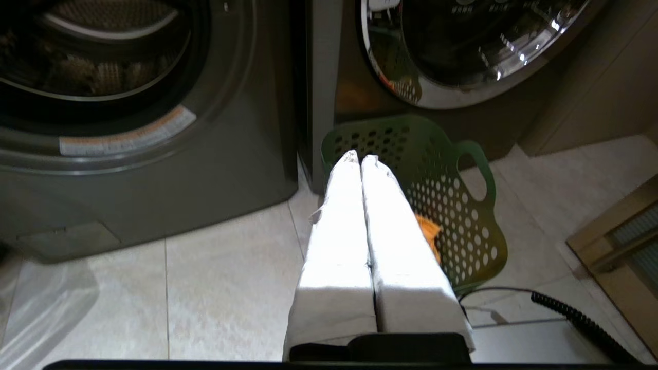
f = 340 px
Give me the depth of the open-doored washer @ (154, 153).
Approx. 66.0 cm.
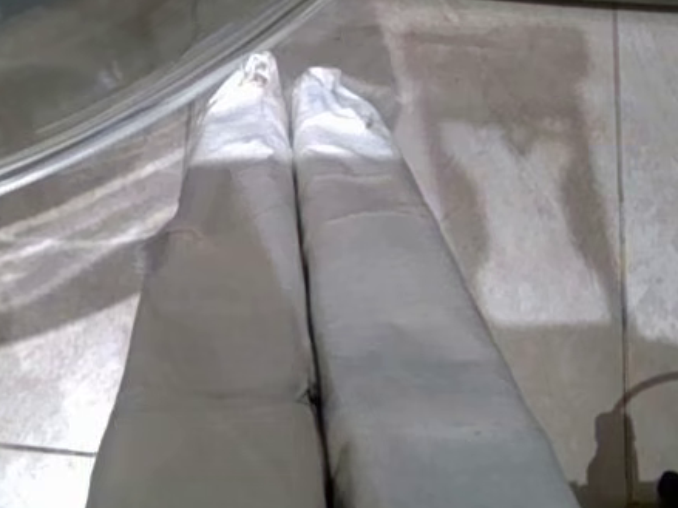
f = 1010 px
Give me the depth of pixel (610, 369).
Approx. 78.7 cm.
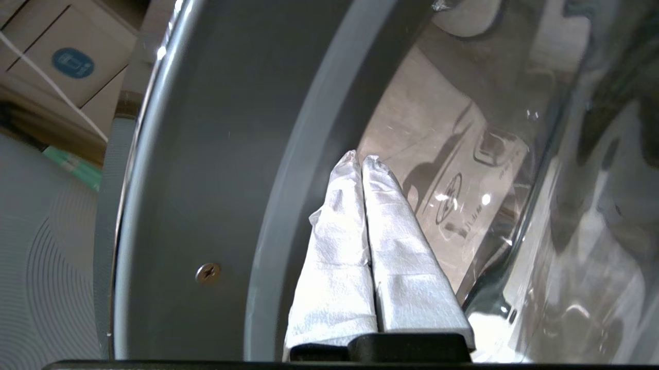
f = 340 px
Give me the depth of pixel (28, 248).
Approx. 100.0 cm.
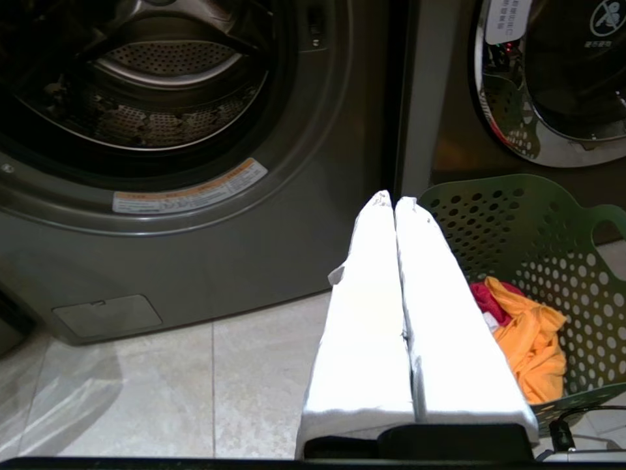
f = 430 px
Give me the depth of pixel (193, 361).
Approx. 88.4 cm.
